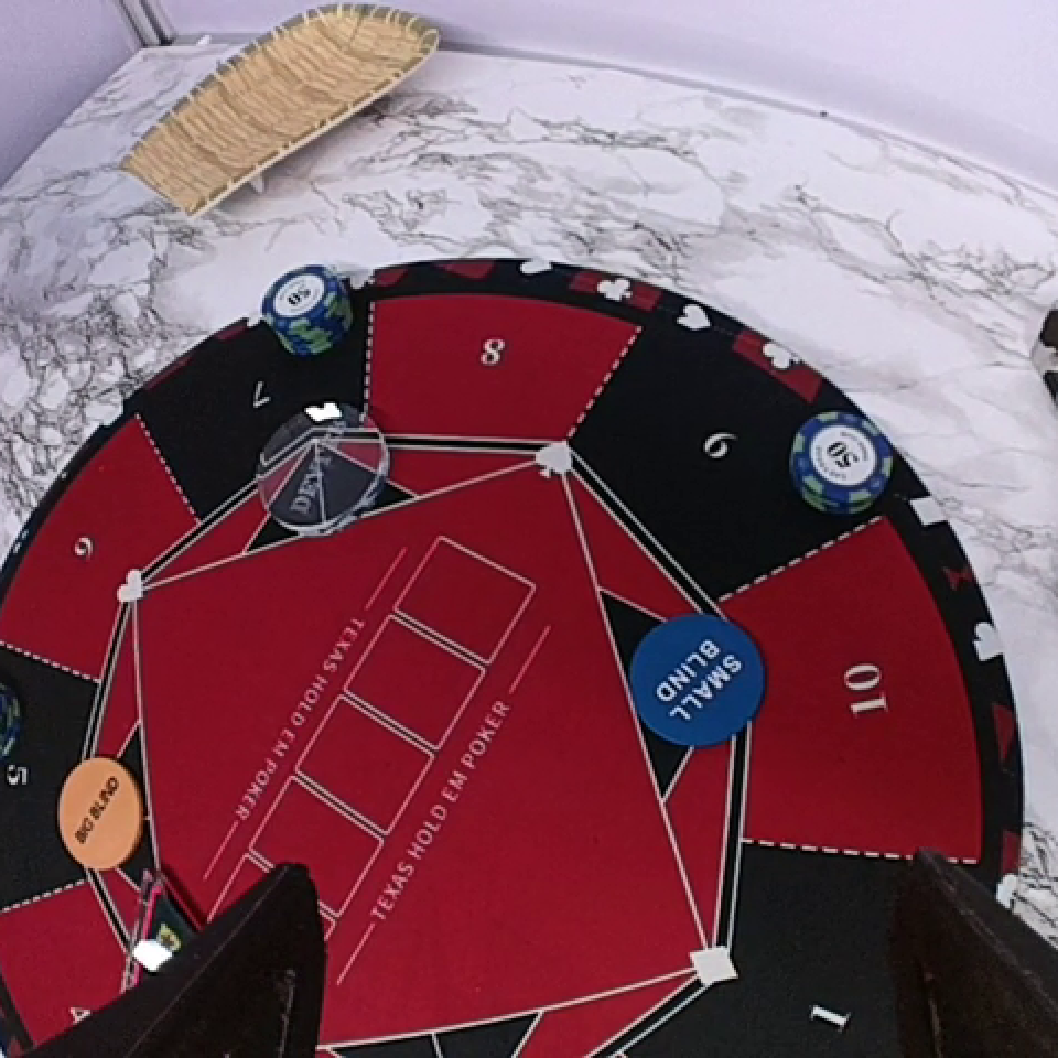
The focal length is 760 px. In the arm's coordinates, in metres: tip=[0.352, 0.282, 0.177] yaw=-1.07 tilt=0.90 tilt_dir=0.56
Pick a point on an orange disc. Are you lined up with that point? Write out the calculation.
Orange disc: pixel (102, 803)
Where the gripper would land if it went straight down: (643, 881)
Error right in the picture ≈ -0.224 m
Error up in the picture ≈ 0.014 m
Picture right, in the arm's axes = (cos(yaw), sin(yaw)) = (cos(-1.07), sin(-1.07)) = (0.480, -0.877)
Picture up, in the arm's axes = (-sin(yaw), cos(yaw)) = (0.877, 0.480)
Move = error right × picture right + error up × picture up = -0.224 × (0.480, -0.877) + 0.014 × (0.877, 0.480) = (-0.095, 0.203) m
Goal = tip + move = (0.352, 0.282) + (-0.095, 0.203) = (0.257, 0.485) m
Distance to move = √((-0.095)² + 0.203²) = 0.224 m
Lined up (within 0.02 m)? 0.224 ≥ 0.02, so no
